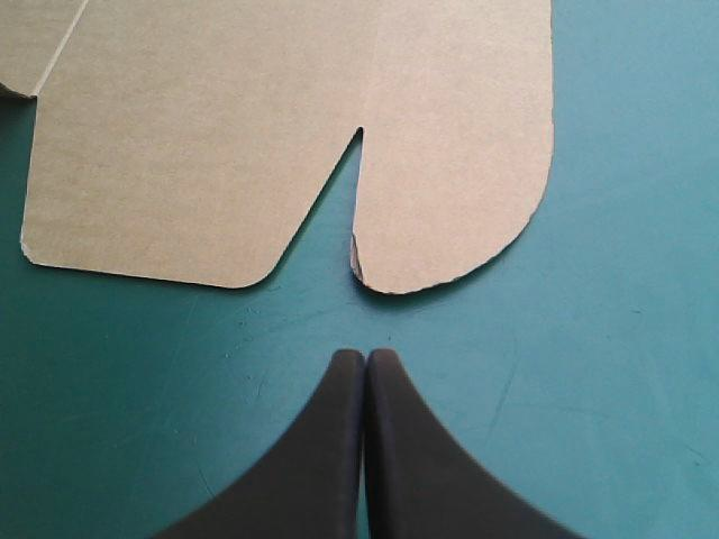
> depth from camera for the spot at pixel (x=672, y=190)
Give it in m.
0.276
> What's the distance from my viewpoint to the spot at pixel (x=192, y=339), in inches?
9.6
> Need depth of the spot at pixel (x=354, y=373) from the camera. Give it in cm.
10.4
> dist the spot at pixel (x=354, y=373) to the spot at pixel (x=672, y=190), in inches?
9.3
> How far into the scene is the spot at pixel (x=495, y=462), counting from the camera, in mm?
221
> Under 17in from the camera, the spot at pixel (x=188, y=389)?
Yes.
